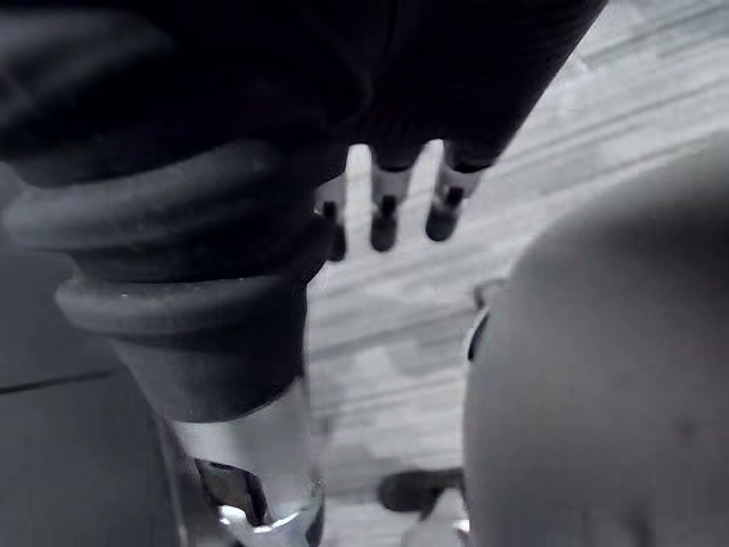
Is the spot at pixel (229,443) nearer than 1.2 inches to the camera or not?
No
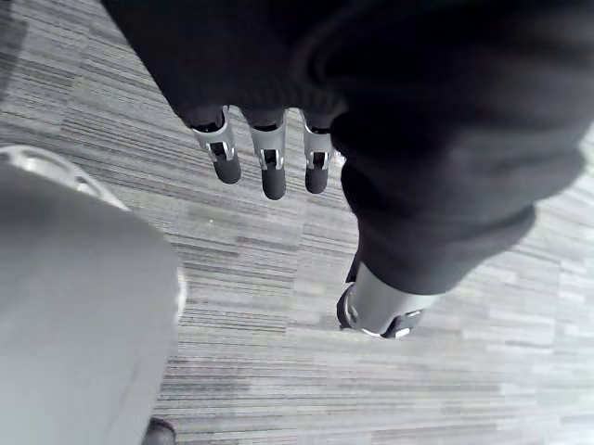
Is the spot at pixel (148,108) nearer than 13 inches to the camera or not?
No
